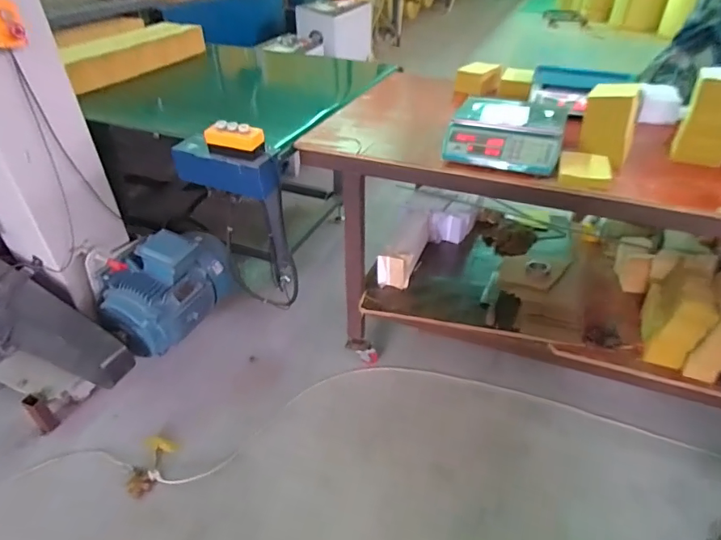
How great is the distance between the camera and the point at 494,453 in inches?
55.94

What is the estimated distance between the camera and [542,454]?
1356 mm

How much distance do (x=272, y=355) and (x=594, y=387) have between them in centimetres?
120.5

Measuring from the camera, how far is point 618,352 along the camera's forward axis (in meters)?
1.405

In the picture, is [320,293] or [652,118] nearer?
[652,118]

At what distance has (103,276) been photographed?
1.559m

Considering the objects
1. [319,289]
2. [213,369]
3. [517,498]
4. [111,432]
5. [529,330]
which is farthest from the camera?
[319,289]

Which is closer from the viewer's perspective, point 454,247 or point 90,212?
point 90,212

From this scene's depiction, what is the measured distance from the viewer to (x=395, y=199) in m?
2.134

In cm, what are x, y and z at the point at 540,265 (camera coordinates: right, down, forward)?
(59.1, -1.5, 153.0)

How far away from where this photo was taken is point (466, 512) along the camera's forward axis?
131.1 cm

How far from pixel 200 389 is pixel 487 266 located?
123.3 centimetres

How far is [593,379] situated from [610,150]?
2.264 ft

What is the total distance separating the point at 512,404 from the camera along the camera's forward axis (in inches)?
58.01

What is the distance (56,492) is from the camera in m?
1.392

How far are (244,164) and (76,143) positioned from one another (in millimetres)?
648

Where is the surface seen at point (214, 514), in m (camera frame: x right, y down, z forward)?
(-0.435, 0.728, 1.386)

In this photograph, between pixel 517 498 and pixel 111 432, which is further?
pixel 111 432

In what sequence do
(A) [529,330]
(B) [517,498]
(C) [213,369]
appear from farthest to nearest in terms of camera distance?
(C) [213,369] > (A) [529,330] > (B) [517,498]

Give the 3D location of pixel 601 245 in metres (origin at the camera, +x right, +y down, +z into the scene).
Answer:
(0.996, -0.102, 1.921)

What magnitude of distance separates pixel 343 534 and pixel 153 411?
0.876 m

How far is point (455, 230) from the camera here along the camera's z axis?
6.190ft

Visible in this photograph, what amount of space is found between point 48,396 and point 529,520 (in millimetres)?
1554
